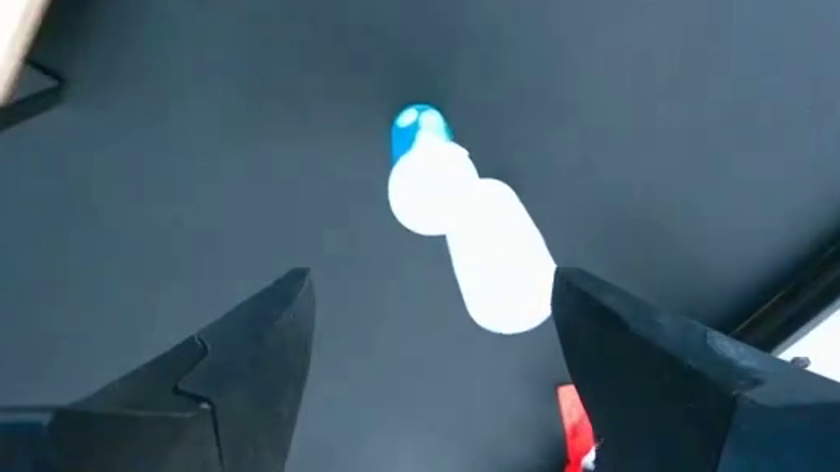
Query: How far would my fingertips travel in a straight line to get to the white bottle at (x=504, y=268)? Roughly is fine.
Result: Approx. 6 cm.
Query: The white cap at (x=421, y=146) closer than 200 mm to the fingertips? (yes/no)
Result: Yes.
